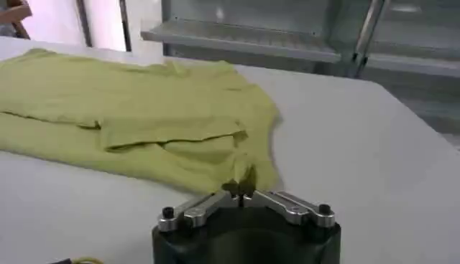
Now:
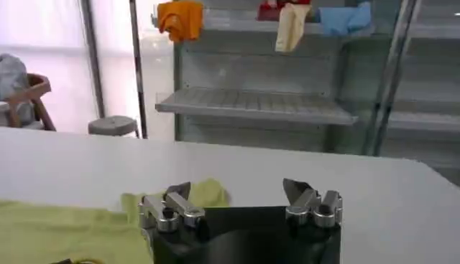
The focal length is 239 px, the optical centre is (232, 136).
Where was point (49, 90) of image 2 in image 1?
[30, 14]
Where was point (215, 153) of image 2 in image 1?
[189, 65]
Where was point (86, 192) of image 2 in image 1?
[66, 82]
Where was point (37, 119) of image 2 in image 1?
hidden
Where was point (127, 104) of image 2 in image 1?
[113, 35]
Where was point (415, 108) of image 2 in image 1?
[402, 53]
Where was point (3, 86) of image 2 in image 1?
out of view
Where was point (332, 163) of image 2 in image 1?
[295, 79]
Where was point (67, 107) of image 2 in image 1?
[52, 37]
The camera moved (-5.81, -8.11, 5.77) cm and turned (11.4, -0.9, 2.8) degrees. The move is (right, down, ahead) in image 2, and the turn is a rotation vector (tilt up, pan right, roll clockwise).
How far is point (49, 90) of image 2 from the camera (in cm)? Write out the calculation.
Same point in image 1: (30, 14)
Lens distortion: small
Corrected for the turn = (30, 14) rotated by (-11.4, 0.9, -2.8) degrees = (46, 79)
Parallax in y = 79 − 90 = -11 px
Pixels from centre = 79 − 136 = -57 px
Depth = (focal length × move down − pixels from centre × move ahead) / parallax = (239 × (-8.11) − (-57) × 5.77) / (-11) = (-1938.29 − (-328.89)) / (-11) = -1609.4 / (-11) = 146.3 cm
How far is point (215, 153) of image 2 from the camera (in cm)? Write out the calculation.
Same point in image 1: (189, 65)
Lens distortion: small
Corrected for the turn = (189, 65) rotated by (-11.4, 0.9, -2.8) degrees = (192, 117)
Parallax in y = 117 − 153 = -36 px
Pixels from centre = 117 − 136 = -19 px
Depth = (focal length × move down − pixels from centre × move ahead) / parallax = (239 × (-8.11) − (-19) × 5.77) / (-36) = (-1938.29 − (-109.63)) / (-36) = -1828.66 / (-36) = 50.8 cm
